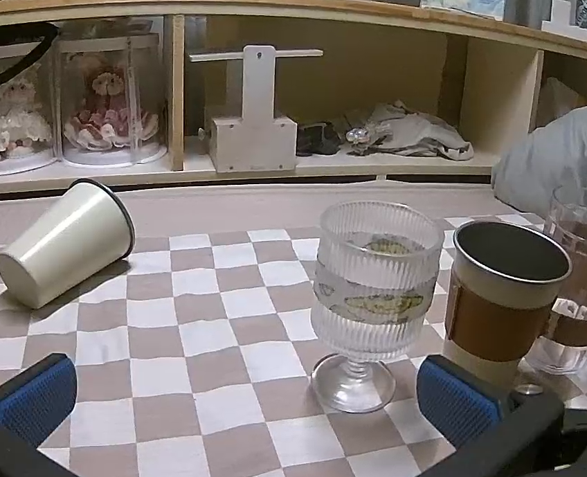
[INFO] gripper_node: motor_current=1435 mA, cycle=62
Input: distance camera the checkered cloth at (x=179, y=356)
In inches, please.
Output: 14.0 inches
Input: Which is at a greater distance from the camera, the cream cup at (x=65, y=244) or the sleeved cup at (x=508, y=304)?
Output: the cream cup
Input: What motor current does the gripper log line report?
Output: The log line reports a motor current of 1435 mA.
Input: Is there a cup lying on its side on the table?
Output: Yes, a cup is lying on its side on the left of the table.
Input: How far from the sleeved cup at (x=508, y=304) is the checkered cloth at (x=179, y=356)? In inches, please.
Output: 8.8 inches
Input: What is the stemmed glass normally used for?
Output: It is normally used for holding and drinking beverages.
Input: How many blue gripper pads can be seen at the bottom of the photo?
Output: Two pads.
